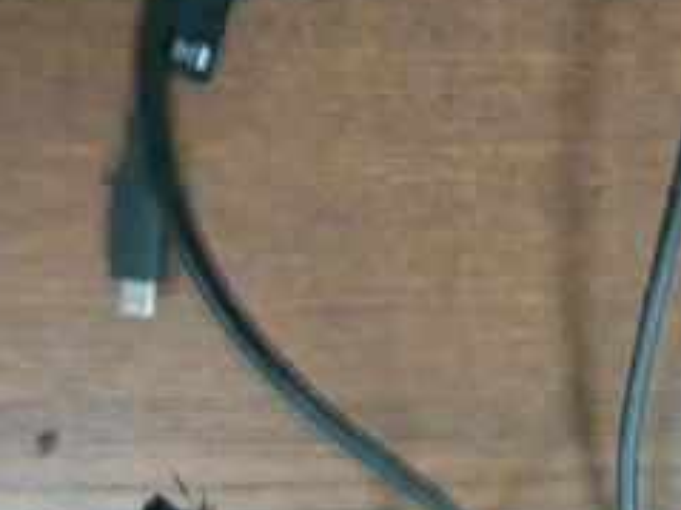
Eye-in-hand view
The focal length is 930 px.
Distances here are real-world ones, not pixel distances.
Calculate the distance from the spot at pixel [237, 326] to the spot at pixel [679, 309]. Just about 92 mm.
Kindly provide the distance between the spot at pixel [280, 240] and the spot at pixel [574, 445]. Around 75 mm, point to point.
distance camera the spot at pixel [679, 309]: It's roughly 181 mm from the lens.
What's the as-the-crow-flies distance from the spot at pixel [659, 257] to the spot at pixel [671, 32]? Roughly 45 mm.
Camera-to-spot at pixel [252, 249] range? About 200 mm from the camera.
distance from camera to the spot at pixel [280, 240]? Maybe 198 mm.
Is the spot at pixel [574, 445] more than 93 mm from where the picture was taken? Yes
